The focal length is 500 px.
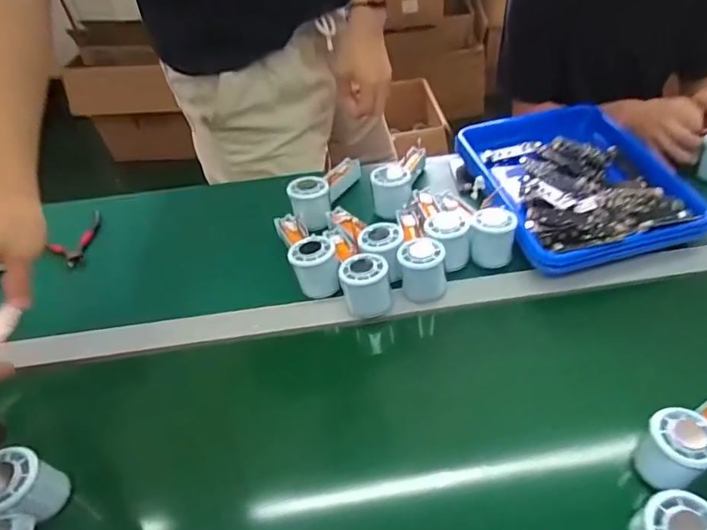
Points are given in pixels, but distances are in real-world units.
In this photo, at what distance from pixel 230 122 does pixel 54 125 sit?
1906 millimetres

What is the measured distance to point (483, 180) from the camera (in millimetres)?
711

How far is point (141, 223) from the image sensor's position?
84.1cm

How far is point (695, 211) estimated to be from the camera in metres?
0.60

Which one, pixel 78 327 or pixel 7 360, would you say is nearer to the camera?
pixel 7 360

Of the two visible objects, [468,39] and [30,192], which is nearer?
[30,192]

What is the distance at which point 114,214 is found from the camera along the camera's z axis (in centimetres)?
82.4

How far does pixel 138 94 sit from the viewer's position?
2393 millimetres

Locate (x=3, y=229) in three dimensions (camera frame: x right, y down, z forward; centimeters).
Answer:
(-34.3, -3.1, 56.0)

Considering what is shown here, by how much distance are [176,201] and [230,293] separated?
0.17 meters

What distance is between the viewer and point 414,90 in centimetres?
186.5

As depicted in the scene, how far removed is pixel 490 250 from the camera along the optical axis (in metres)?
0.63

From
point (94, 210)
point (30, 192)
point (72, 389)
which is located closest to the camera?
point (30, 192)

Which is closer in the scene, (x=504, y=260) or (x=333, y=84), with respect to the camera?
(x=504, y=260)

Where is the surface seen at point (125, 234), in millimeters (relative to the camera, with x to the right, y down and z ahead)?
(-337, -41, 822)

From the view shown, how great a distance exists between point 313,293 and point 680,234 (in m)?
0.48

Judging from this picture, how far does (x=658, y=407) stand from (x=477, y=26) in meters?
2.21

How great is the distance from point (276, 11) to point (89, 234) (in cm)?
48.4

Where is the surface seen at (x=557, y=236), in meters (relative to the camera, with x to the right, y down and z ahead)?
(0.257, -0.035, 0.597)

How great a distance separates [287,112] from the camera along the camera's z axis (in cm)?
84.3

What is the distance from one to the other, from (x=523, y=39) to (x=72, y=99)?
2045 millimetres

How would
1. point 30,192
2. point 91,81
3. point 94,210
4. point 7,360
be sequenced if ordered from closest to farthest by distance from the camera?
point 7,360 < point 30,192 < point 94,210 < point 91,81

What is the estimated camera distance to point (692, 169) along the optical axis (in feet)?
2.30
